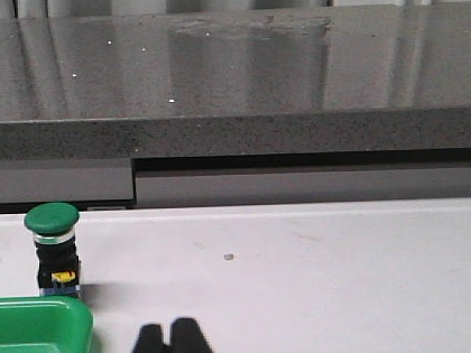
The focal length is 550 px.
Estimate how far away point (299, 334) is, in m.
0.387
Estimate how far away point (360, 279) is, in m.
0.442
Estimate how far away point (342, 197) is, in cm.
56.1
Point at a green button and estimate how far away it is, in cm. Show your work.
Position in the image: (51, 219)
Edge pixels: (25, 219), (77, 219)
Span in pixels = 77 - 25 = 52 px
Real span ≈ 3.7 cm
Distance = focal length · real span / span in pixels = 550 · 3.7 / 52 = 39.1 cm
